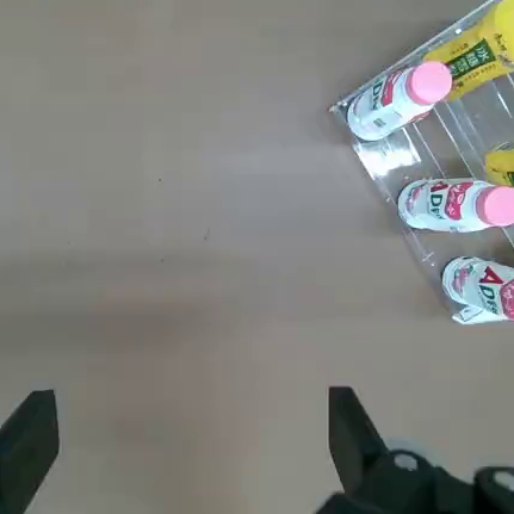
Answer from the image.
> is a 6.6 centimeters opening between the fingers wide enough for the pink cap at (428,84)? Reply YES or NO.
YES.
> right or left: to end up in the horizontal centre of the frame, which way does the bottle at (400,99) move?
Left.
